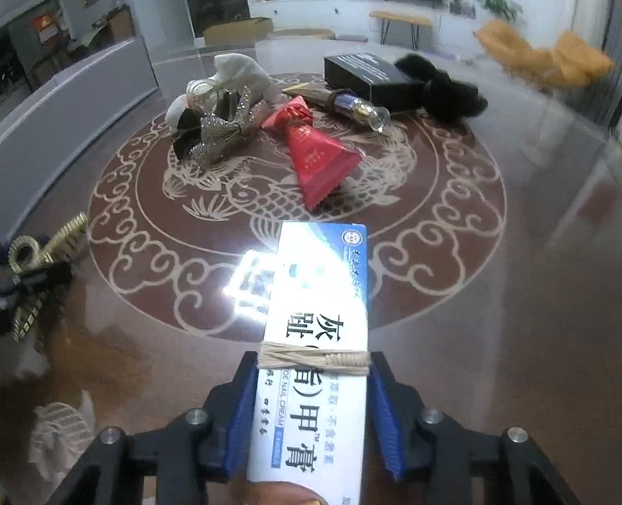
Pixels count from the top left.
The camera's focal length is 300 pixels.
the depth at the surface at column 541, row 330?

About 12.5 cm.

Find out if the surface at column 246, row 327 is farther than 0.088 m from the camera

Yes

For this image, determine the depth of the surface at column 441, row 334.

I'd say 13.1 cm.

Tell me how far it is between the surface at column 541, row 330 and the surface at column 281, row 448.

approx 14.8 cm

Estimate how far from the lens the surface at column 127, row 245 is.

17.9 cm or so.

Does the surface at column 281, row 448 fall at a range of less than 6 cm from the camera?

No

